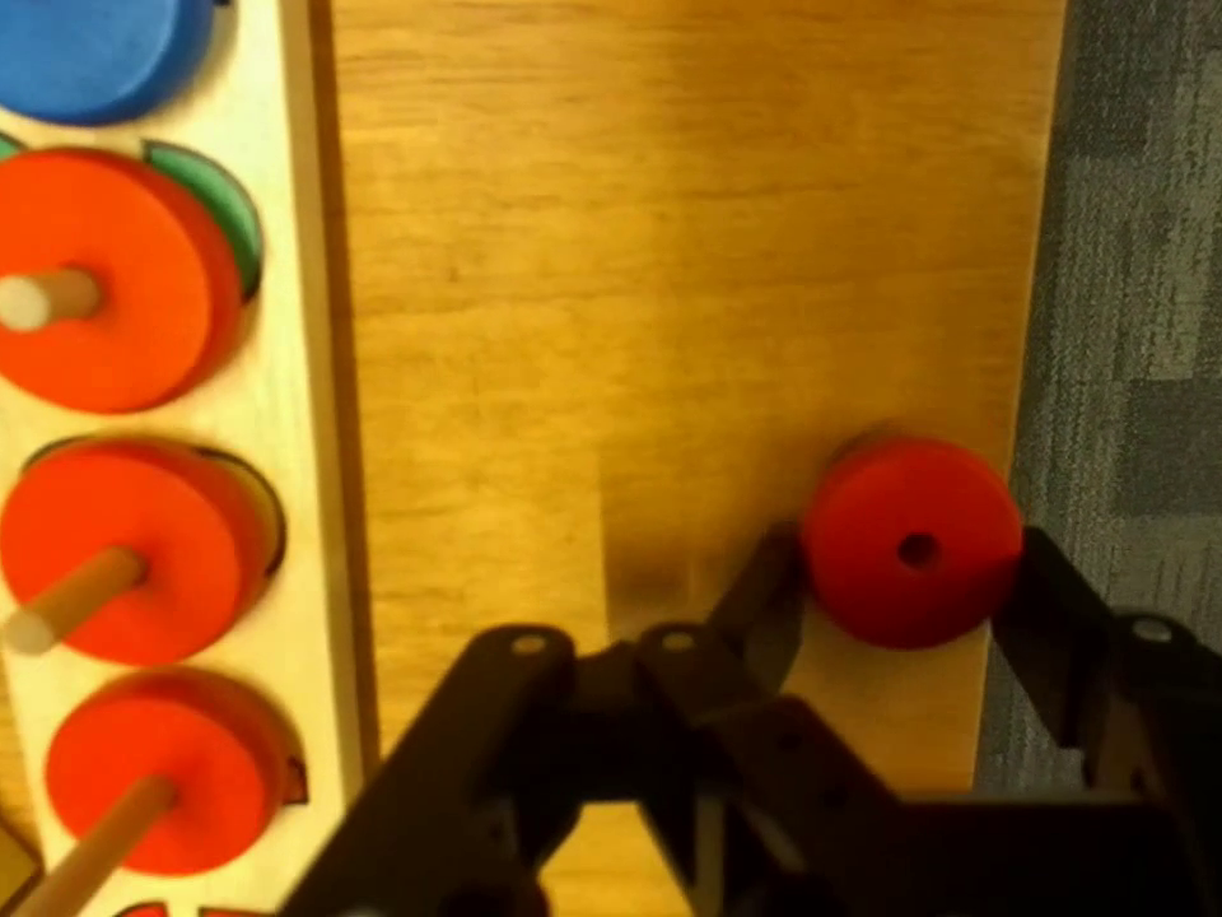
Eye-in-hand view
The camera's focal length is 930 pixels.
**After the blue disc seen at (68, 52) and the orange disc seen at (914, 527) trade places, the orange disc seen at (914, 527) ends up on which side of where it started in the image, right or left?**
left

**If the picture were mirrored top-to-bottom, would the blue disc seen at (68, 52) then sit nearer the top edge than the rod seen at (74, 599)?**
no

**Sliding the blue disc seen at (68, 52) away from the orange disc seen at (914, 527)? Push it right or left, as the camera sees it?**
left

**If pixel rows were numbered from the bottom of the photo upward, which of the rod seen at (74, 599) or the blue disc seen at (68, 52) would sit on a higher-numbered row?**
the blue disc

